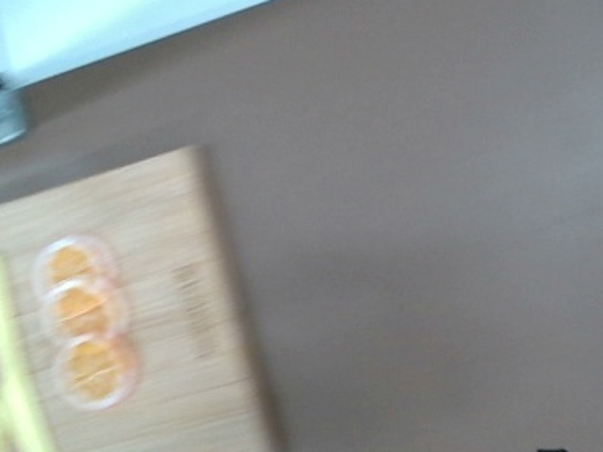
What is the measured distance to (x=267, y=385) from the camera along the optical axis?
480 mm

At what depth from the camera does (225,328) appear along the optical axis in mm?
470

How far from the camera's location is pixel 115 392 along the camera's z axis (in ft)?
1.61

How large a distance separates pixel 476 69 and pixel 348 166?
0.12 meters

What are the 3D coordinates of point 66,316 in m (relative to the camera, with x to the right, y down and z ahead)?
(-0.173, 0.068, 0.499)

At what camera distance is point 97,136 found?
0.52 m

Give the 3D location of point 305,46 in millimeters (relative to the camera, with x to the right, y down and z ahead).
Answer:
(4, -133, 474)

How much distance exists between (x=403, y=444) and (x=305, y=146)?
22.9cm

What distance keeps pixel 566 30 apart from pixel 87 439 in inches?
18.13

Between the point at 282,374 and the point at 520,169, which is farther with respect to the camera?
the point at 282,374

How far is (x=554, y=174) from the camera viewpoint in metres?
0.42

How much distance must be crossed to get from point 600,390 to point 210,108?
1.150ft

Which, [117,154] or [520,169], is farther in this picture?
[117,154]

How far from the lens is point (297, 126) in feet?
1.56

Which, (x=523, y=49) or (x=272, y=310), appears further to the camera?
(x=272, y=310)

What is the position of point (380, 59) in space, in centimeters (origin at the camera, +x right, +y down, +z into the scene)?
(5.8, -12.1, 45.9)

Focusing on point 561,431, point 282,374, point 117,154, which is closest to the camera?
point 561,431

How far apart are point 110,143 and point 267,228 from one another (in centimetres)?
14.3

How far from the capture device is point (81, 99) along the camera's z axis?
0.52 meters

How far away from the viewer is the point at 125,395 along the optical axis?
489mm

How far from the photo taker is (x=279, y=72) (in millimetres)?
479

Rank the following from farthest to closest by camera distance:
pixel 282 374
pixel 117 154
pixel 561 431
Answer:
1. pixel 117 154
2. pixel 282 374
3. pixel 561 431

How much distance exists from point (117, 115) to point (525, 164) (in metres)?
0.31
